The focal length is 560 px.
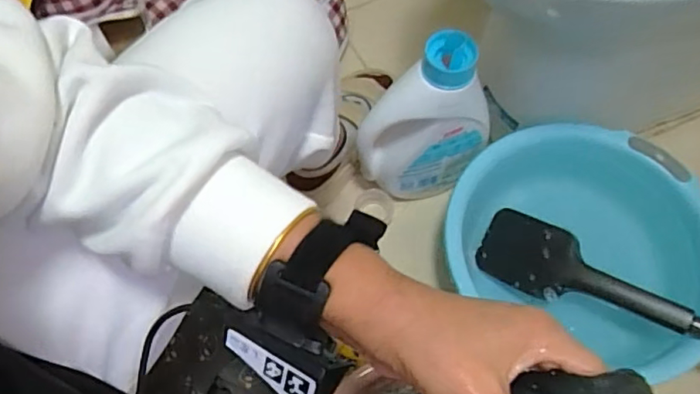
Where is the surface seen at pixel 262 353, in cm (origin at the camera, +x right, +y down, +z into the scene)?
(-4.8, 8.6, 30.7)

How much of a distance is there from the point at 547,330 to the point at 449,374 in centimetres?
5.5

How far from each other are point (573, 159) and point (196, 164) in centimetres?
56.8

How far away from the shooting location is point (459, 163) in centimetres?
72.8

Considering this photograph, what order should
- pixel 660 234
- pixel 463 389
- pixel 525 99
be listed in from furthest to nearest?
pixel 525 99 > pixel 660 234 > pixel 463 389

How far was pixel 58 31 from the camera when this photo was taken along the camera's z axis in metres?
0.29

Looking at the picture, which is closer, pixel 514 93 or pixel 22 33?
pixel 22 33

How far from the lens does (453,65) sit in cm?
60.0

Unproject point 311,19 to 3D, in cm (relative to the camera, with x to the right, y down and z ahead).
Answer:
(-2.6, -11.9, 37.6)

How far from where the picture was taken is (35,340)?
0.36m

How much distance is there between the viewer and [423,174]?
28.56 inches

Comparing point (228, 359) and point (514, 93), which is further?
point (514, 93)

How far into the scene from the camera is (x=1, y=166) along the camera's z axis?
244mm

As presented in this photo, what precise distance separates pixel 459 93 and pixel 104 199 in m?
0.42

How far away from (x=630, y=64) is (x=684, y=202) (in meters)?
0.18

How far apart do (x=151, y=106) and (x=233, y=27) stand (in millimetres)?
98

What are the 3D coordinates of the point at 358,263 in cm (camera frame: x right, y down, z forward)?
(0.4, 3.4, 28.2)

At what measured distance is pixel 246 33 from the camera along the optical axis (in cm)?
37.1

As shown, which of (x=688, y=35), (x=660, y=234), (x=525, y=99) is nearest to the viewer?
(x=688, y=35)

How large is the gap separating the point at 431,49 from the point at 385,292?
0.40 metres

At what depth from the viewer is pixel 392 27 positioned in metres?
0.92

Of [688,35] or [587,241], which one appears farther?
[587,241]

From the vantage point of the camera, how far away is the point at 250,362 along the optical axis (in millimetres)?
312
